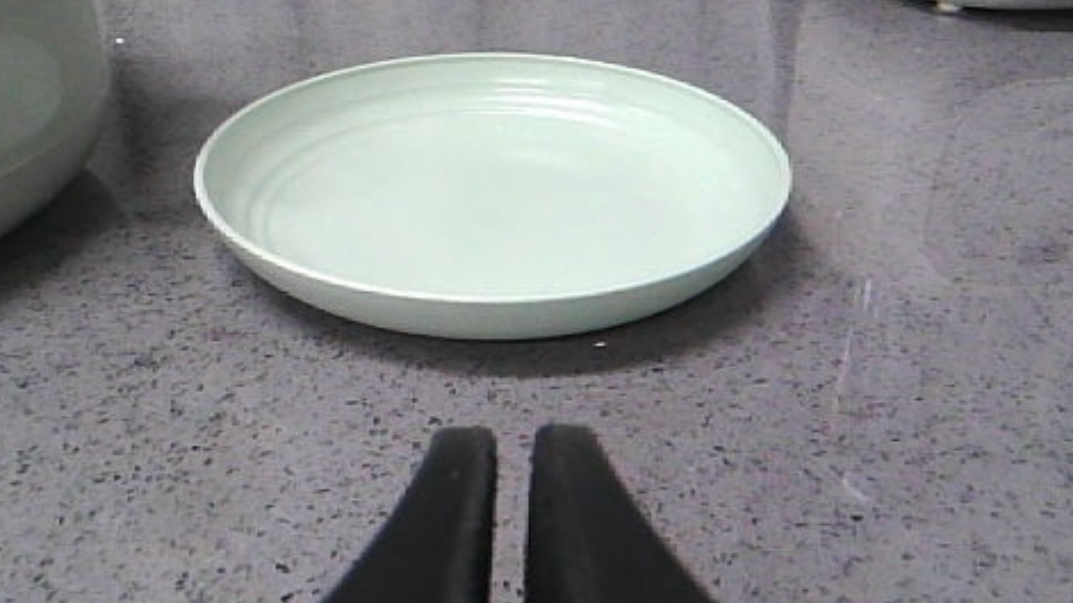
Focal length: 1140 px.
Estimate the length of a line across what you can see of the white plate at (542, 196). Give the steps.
Physical size ≈ 18.5 cm
Endpoints: (199, 196), (787, 196)
Size in pixels = 787 - 199 = 588 px
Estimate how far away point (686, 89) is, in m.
0.436
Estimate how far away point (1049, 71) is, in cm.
54.4
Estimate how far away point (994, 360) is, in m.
0.327
